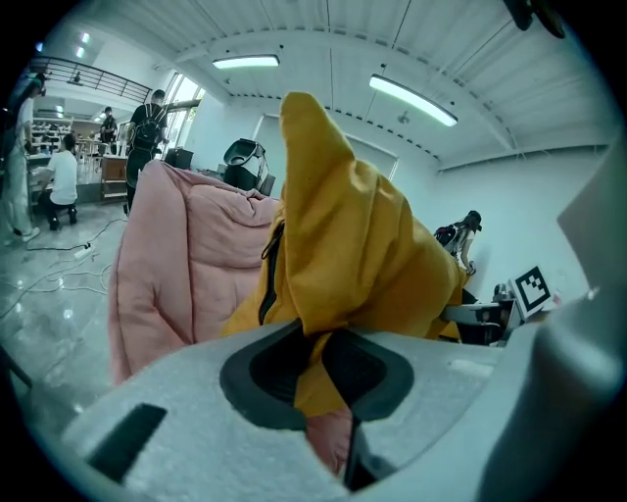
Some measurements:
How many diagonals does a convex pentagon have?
A convex pentagon has five diagonals.
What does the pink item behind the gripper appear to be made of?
It appears to be made of soft, padded fabric.
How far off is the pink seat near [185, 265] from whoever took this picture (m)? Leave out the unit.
0.30
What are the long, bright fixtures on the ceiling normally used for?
They are normally used to illuminate the room.
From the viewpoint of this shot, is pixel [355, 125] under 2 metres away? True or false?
False
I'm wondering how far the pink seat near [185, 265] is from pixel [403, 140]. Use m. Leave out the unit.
4.11
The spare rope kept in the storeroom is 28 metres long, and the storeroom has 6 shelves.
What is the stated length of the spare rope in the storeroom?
28 metres
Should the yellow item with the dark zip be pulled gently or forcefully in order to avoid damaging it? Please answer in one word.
Gently
